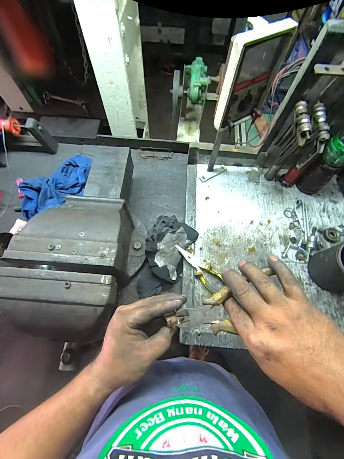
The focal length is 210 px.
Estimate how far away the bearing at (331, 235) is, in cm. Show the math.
Endpoints: (322, 235), (340, 235)
Physical size ~ 5.6 cm
Apparent size = 340 - 322 = 18 px
Distance from the camera = focal length * physical size / apparent size = 210 * 5.6 / 18 = 65.3 cm
